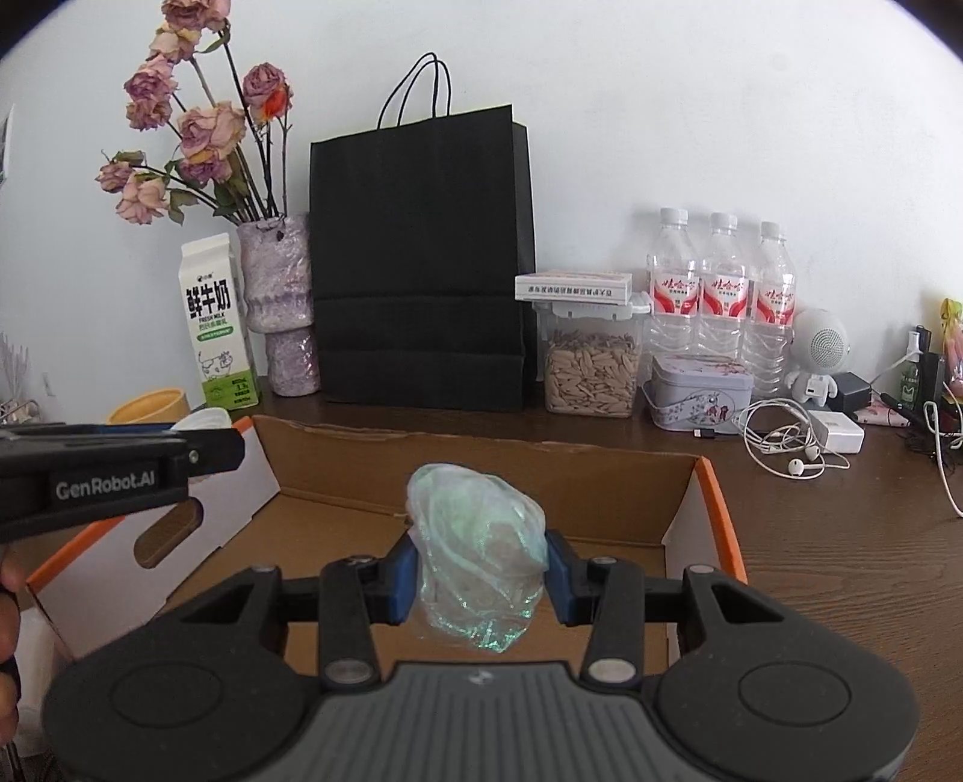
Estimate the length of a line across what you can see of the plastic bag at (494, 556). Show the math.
Actual size ≈ 3.4 cm
Edge pixels: (421, 561), (546, 553)
Apparent size = √((546 − 421)² + (561 − 553)²) = 125 px
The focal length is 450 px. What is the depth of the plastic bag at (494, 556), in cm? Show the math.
Distance from the camera = focal length × actual size ÷ apparent size = 450 × 3.4 ÷ 125 = 12.2 cm
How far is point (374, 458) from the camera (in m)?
0.302
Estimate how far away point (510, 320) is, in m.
0.442
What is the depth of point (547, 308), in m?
0.416
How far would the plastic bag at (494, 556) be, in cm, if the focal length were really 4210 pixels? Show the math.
Distance from the camera = focal length × actual size ÷ apparent size = 4210 × 3.4 ÷ 125 = 114.5 cm
